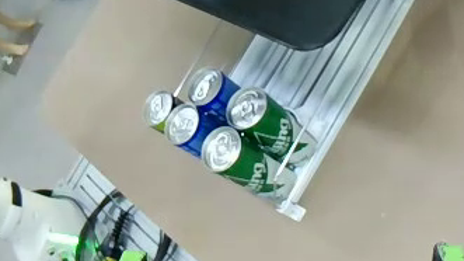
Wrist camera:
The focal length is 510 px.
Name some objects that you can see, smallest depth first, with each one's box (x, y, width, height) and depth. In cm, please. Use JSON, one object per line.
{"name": "green soda can", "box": [202, 126, 94, 75], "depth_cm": 54.4}
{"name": "green soda can", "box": [227, 88, 90, 78], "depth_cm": 56.3}
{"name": "blue soda can", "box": [164, 104, 56, 53], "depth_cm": 58.5}
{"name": "blue soda can", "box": [188, 67, 52, 56], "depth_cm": 59.5}

